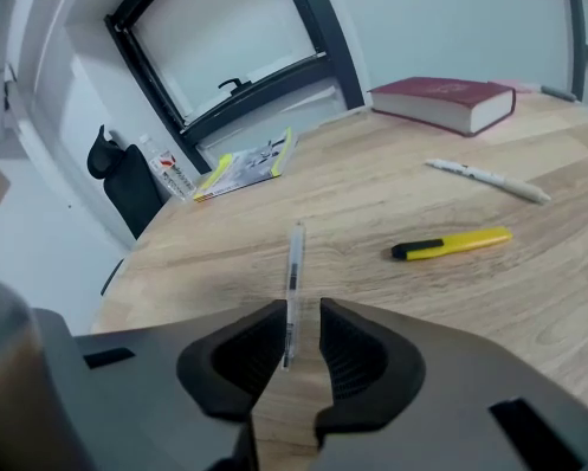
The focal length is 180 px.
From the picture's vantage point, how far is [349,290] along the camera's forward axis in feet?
0.447

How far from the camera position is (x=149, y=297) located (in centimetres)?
25.5

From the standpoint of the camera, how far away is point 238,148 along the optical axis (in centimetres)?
92.9

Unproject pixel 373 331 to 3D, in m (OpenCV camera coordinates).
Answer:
(0.035, 0.044, 0.073)

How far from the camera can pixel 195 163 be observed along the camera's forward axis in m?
0.940

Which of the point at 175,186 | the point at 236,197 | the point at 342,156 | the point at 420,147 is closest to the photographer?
the point at 420,147

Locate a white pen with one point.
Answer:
[486,178]

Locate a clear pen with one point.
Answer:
[295,266]

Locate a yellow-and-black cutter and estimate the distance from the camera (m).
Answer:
(452, 244), 0.107 m

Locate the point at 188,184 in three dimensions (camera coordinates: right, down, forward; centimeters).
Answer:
(-33.5, -15.4, 50.7)

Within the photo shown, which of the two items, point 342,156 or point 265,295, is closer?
point 265,295

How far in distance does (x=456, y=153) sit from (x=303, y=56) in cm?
78.3

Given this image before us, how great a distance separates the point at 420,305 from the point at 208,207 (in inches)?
15.85

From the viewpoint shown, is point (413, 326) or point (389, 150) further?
point (389, 150)

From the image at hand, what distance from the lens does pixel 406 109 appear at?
25.4 cm

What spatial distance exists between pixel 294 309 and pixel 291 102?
0.881 metres

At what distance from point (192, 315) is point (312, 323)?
0.485 ft

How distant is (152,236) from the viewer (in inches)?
17.77

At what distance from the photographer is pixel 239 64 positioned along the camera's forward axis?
0.586m

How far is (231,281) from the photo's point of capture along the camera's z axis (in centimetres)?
20.1
